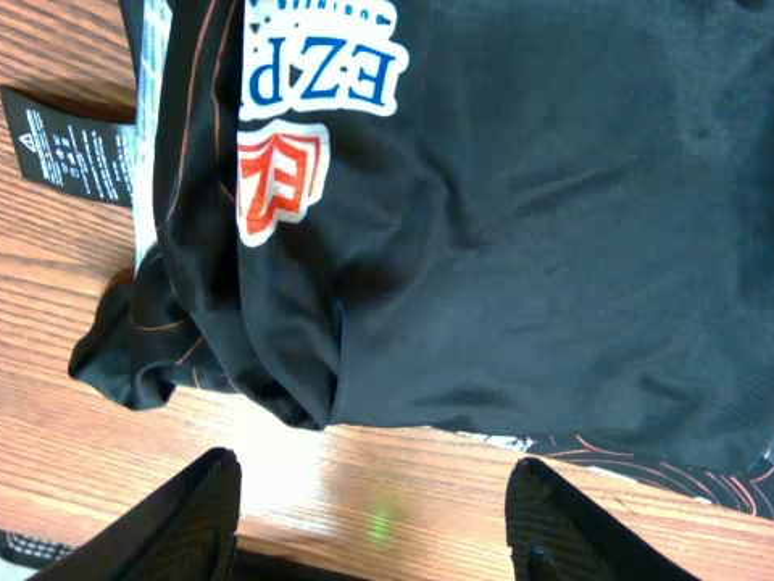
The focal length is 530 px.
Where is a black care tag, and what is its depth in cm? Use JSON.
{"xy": [76, 155], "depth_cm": 15.3}
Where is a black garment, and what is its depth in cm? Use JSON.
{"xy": [578, 252], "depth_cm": 14.8}
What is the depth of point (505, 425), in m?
0.190
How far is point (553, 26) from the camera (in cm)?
11.9
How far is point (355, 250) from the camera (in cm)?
14.6
